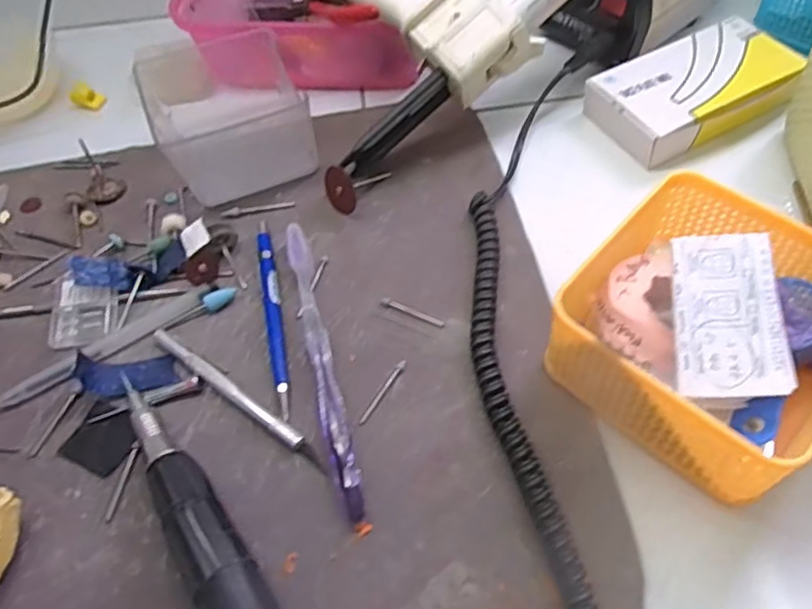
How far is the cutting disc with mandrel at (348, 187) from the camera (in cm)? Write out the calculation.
Edge pixels: (324, 174), (392, 174)
Physical size parallel to the image plane ≈ 4.6 cm
Apparent size = 392 − 324 = 68 px
Focal length ≈ 610 px
Distance from the camera = focal length × physical size ÷ apparent size = 610 × 4.6 ÷ 68 = 41.3 cm
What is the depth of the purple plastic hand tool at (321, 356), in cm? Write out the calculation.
Edge pixels: (291, 222), (357, 528)
Physical size parallel to the image plane ≈ 17.5 cm
Apparent size = √((357 − 291)² + (528 − 222)²) = 313 px
Distance from the camera = focal length × physical size ÷ apparent size = 610 × 17.5 ÷ 313 = 34.1 cm
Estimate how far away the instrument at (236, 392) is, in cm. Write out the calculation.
Edge pixels: (155, 332), (301, 446)
Physical size parallel to the image plane ≈ 10.2 cm
Apparent size = √((301 − 155)² + (446 − 332)²) = 185 px
Distance from the camera = focal length × physical size ÷ apparent size = 610 × 10.2 ÷ 185 = 33.6 cm
